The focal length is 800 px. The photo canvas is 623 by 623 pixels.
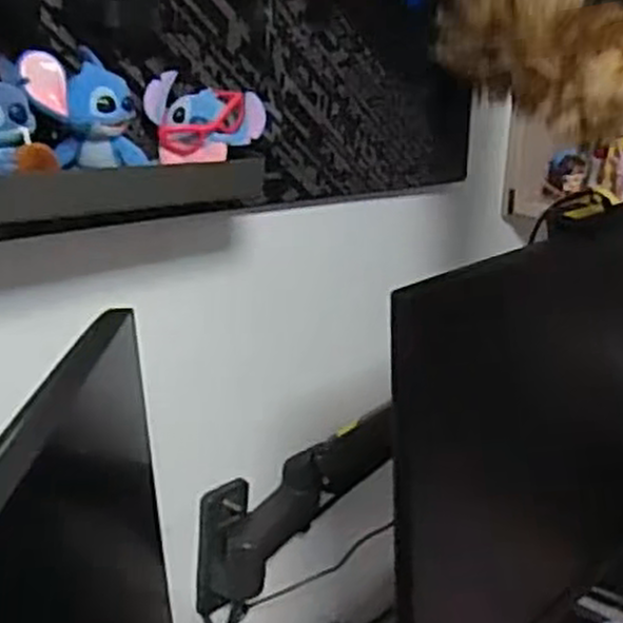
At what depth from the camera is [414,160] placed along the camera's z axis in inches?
37.38

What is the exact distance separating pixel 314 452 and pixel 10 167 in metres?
0.508

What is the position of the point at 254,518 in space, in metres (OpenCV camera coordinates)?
(-0.059, 0.215, 0.885)

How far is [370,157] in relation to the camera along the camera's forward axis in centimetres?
88.4

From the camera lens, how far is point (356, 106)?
2.784 ft

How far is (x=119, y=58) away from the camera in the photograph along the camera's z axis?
63.2 centimetres

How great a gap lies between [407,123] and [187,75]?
0.328 metres

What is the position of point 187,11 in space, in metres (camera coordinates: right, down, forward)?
(-0.104, -0.255, 0.658)

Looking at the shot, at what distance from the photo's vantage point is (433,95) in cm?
93.8

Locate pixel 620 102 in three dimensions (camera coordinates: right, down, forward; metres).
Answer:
(0.242, -0.165, 0.607)

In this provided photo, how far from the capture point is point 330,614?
1.067 m

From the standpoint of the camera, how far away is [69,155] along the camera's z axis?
1.841ft

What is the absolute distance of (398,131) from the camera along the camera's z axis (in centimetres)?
91.3

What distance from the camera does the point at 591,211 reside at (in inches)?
26.78
